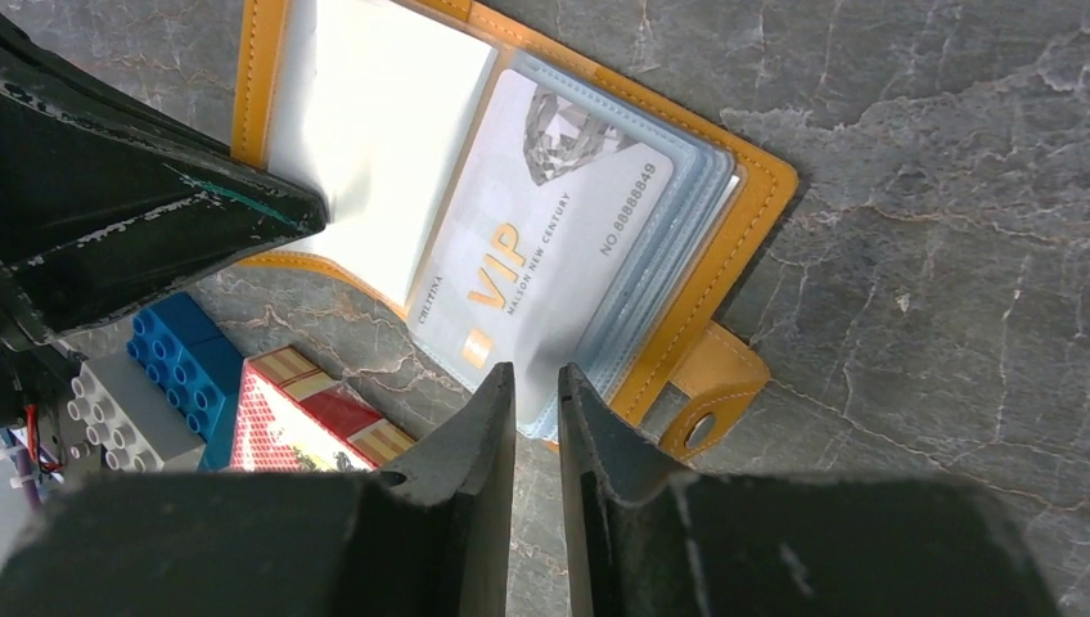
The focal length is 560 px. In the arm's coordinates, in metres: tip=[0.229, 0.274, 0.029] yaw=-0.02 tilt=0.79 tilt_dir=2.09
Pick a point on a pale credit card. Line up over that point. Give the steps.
Pale credit card: at (562, 180)
Going straight down, the gripper lands at: (549, 364)
Gap right in the picture ≈ 0.003 m
Gap up in the picture ≈ 0.050 m
Picture right, in the arm's axes = (cos(yaw), sin(yaw)) = (cos(-0.02), sin(-0.02)) = (1.000, -0.020)
Picture up, in the arm's axes = (-sin(yaw), cos(yaw)) = (0.020, 1.000)
Move = gap right × picture right + gap up × picture up = 0.003 × (1.000, -0.020) + 0.050 × (0.020, 1.000) = (0.004, 0.050) m
Target = tip + move = (0.229, 0.274) + (0.004, 0.050) = (0.233, 0.324) m
Distance to move = √(0.004² + 0.050²) = 0.050 m
Lined up already (within 0.02 m)? 0.050 ≥ 0.02, so no
